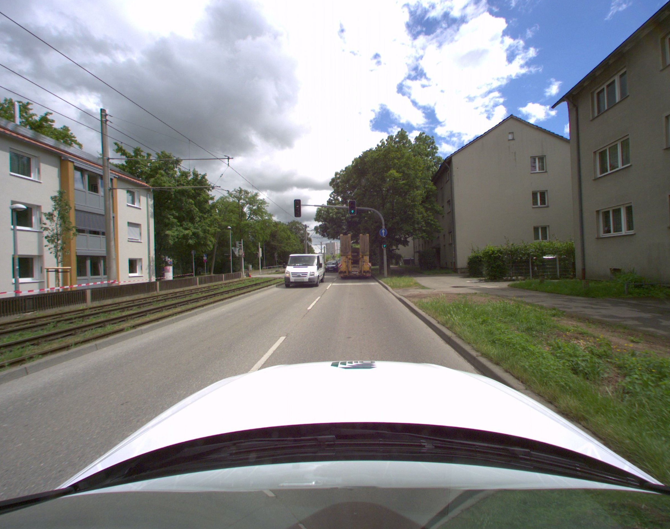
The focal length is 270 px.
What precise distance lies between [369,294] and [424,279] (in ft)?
25.0

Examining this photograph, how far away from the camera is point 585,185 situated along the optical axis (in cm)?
1185

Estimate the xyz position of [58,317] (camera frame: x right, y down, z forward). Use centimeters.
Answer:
(-945, 180, 987)

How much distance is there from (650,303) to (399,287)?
8.63m

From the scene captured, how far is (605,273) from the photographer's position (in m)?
11.0

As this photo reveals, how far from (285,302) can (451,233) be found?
18.6 metres

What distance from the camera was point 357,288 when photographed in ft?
47.8

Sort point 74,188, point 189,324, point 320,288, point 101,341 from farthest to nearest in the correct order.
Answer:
1. point 74,188
2. point 320,288
3. point 189,324
4. point 101,341

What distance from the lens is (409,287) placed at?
45.2 feet

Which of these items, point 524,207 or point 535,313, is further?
point 524,207

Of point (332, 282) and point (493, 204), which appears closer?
point (332, 282)

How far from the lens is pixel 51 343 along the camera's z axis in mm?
6317

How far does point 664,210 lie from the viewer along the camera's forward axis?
8519 mm

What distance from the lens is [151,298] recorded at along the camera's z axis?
14.2 m

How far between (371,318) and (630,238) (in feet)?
36.4

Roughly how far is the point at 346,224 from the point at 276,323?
21318mm

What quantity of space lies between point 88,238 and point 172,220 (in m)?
6.50

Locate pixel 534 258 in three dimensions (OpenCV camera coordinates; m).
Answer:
(11.44, -0.32, 14.78)

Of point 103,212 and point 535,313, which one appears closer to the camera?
point 535,313

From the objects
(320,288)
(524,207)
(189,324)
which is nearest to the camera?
(189,324)

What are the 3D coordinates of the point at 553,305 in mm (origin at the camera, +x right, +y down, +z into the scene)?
(6009, 1118, 7093)

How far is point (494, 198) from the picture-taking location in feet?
68.3

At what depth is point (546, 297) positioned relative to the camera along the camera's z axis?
8.39 metres
